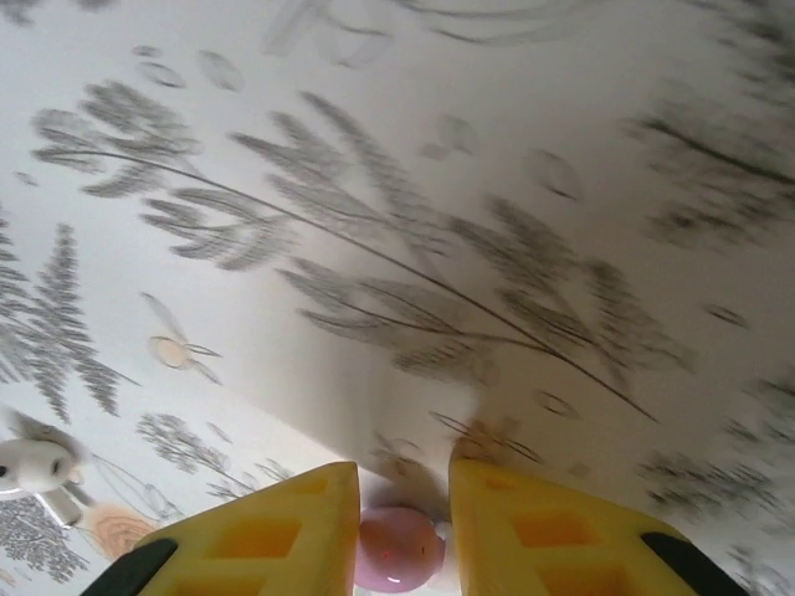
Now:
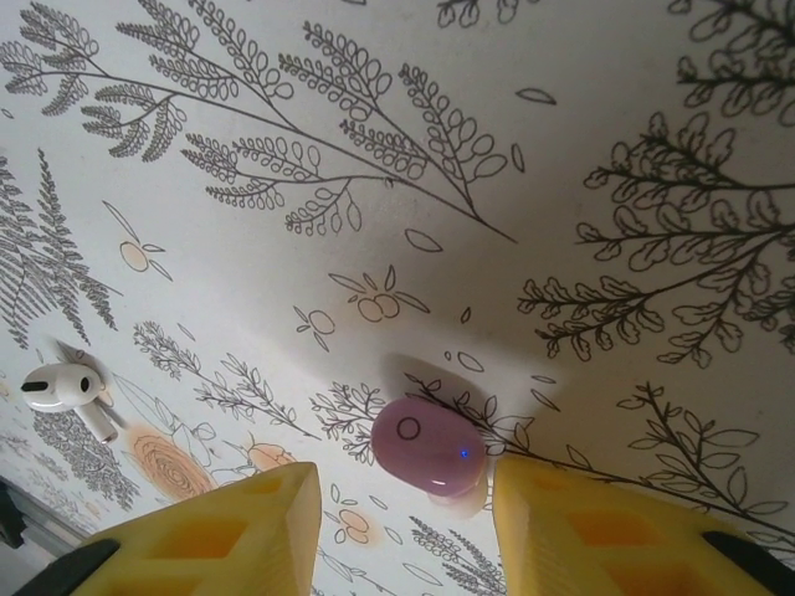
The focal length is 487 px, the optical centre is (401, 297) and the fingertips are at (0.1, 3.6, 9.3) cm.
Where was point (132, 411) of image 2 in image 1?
[107, 492]
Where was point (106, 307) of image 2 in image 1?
[107, 392]
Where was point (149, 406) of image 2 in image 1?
[137, 491]
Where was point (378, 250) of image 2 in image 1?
[502, 404]
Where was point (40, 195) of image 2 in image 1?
[45, 268]
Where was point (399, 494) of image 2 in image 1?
out of view
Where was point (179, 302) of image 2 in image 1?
[221, 405]
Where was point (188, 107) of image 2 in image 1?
[304, 232]
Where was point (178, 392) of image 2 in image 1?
[184, 484]
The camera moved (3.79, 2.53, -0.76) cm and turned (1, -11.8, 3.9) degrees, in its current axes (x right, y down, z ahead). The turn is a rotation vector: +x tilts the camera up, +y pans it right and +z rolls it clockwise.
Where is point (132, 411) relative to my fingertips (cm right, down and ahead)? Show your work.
Match in image 1: (107, 492)
Lens distortion: small
With the camera's turn undone = (107, 492) rotated by (-1, 11.8, -3.9) degrees = (241, 498)
Parallax in x = 241 − 132 = 109 px
Pixels from centre = 241 − 401 = -160 px
Depth = (focal length × move right − pixels from centre × move ahead) / parallax = (487 × 3.79 − (-160) × (-0.76)) / 109 = (1845.73 − 121.6) / 109 = 1724.13 / 109 = 15.8 cm
Right of the camera = (x − centre x) × depth / focal length = (132 − 401) × 15.8 / 487 = -8.7 cm
Down from the camera = (y − centre y) × depth / focal length = (411 − 297) × 15.8 / 487 = 3.7 cm
Offset = (right, down, depth) − fingertips = (-8.7, 3.7, 15.8) − (0.1, 3.6, 9.3) = (-8.8, 0.1, 6.5) cm
Would the fingertips close on that exact spot? no
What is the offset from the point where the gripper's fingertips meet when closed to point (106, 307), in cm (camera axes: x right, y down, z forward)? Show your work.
Match in image 1: (107, 392)
Lens distortion: small
With the camera's turn undone = (107, 392) rotated by (-1, 11.8, -3.9) degrees = (236, 407)
Parallax in x = 236 − 106 = 130 px
Pixels from centre = 236 − 401 = -165 px
Depth = (focal length × move right − pixels from centre × move ahead) / parallax = (487 × 3.79 − (-165) × (-0.76)) / 130 = (1845.73 − 125.4) / 130 = 1720.33 / 130 = 13.2 cm
Right of the camera = (x − centre x) × depth / focal length = (106 − 401) × 13.2 / 487 = -8.0 cm
Down from the camera = (y − centre y) × depth / focal length = (307 − 297) × 13.2 / 487 = 0.3 cm
Offset = (right, down, depth) − fingertips = (-8.0, 0.3, 13.2) − (0.1, 3.6, 9.3) = (-8.1, -3.3, 3.9) cm
Would the fingertips close on that exact spot? no
